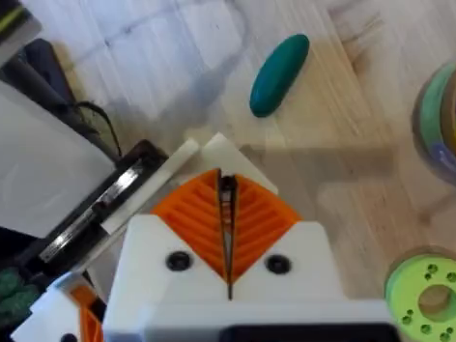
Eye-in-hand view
A string stretched from the vegetable seen at (278, 74) to the lime disc seen at (434, 292) would measure 27.1 cm.
The vegetable has a width of 3.5 cm.
The depth at the vegetable is 34.1 cm.
The estimate for the length of the vegetable is 8.9 cm.
